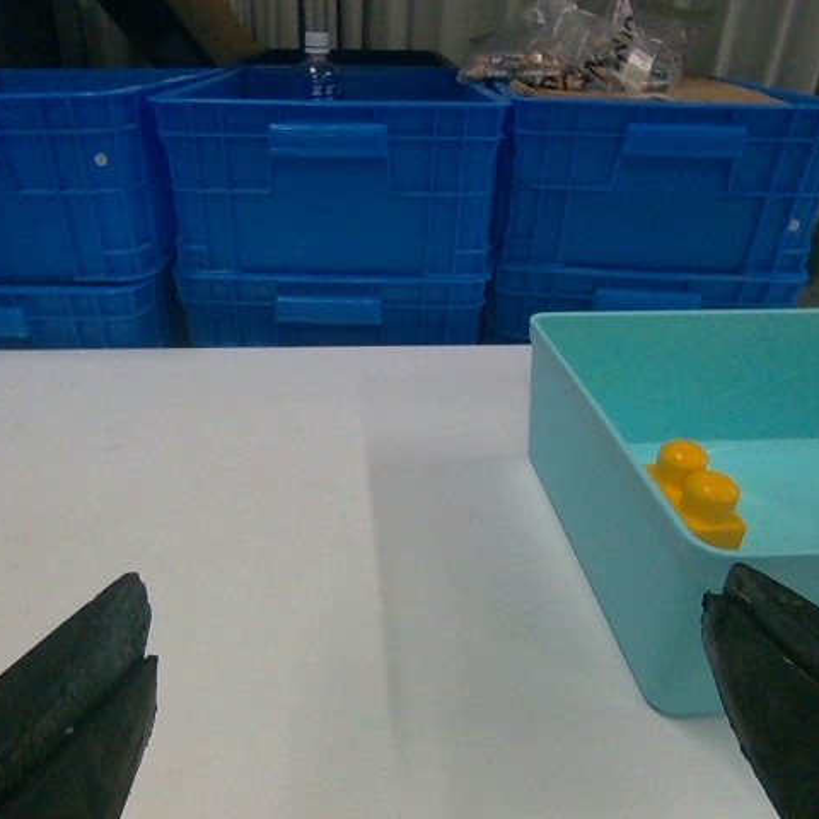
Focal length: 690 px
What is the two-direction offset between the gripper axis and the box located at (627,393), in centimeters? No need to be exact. Right by 17 cm / down by 15 cm.
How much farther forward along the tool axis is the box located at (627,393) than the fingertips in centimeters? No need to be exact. 34 cm.
